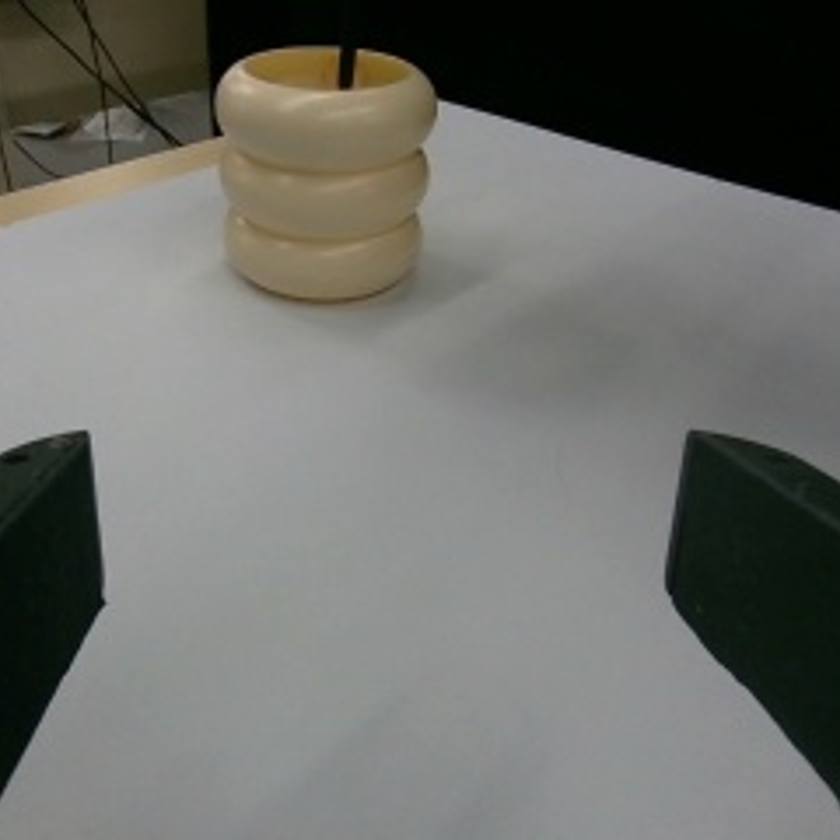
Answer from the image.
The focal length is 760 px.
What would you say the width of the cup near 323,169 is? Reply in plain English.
It measures about 9.7 centimetres.
